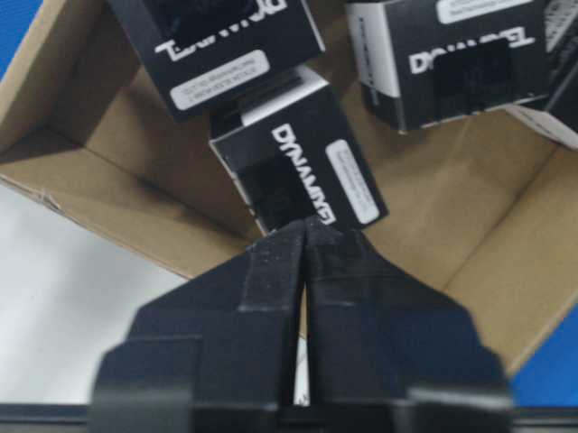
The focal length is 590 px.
Input: Looking at this photo, what's the depth of pixel (527, 19)? In cm, please. Reply in plain English.
Output: Pixel (527, 19) has a depth from the camera of 21.3 centimeters.
Input: which is deeper pixel (201, 400) or pixel (461, 45)
Reply in plain English.
Output: For pixel (201, 400) versus pixel (461, 45), the deeper object is pixel (461, 45).
Input: From the camera, how far is pixel (139, 294)? In cm, please. Reply in plain English.
Output: Seen from the camera, pixel (139, 294) lies at a depth of 28.7 centimeters.
Input: In this picture, how far from the camera is pixel (424, 380)? In cm, please. Reply in plain English.
Output: By my estimate, pixel (424, 380) is 7.8 centimeters from the camera.
